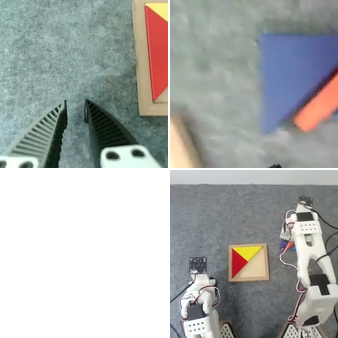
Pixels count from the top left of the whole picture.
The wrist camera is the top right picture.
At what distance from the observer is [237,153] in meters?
0.196

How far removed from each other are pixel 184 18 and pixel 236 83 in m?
0.039

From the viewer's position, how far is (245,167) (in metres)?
0.196

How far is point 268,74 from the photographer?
17.4cm

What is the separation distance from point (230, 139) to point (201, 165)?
0.075ft

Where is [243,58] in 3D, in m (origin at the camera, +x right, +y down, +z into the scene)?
(-0.005, -0.013, 0.184)

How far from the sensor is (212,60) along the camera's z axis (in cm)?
18.8

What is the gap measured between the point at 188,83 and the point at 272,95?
4.7 cm

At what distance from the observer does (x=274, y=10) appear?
17.5 cm

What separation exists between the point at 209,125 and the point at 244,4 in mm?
65

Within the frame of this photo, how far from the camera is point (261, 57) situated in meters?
0.181

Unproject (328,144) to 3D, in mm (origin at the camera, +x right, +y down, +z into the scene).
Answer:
(37, 31, 181)

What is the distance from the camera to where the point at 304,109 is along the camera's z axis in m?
0.174

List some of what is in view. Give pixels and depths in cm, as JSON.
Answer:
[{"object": "dark blue triangle", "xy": [287, 73], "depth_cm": 17.2}]

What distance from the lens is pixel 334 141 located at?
0.180 m
